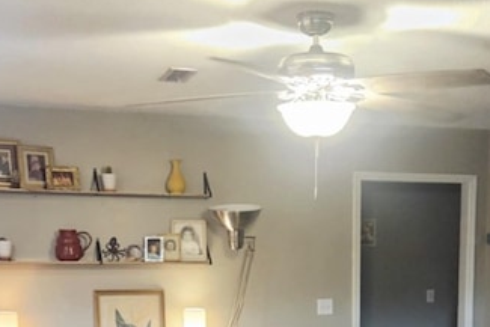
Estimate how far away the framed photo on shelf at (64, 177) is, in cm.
518.4
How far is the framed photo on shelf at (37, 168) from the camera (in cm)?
513.3
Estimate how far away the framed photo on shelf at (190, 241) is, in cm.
554.3
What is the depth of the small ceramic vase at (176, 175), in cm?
541.2
